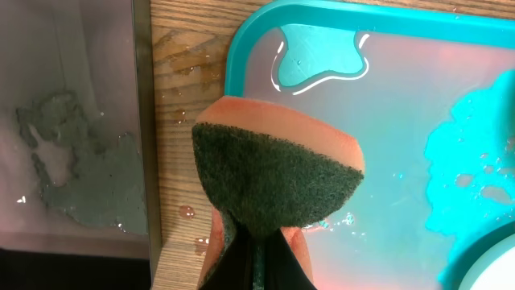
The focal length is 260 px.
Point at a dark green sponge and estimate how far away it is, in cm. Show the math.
Position in the image: (274, 184)
Endpoints: (195, 155), (330, 213)
Size in pixels = sqrt((330 - 195)**2 + (213 - 155)**2) = 147 px
Real size ~ 4.8 cm
Distance from the camera = focal length * real size / size in pixels = 260 * 4.8 / 147 = 8.5 cm
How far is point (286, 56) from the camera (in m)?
0.198
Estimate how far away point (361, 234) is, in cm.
24.6
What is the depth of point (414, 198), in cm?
23.3
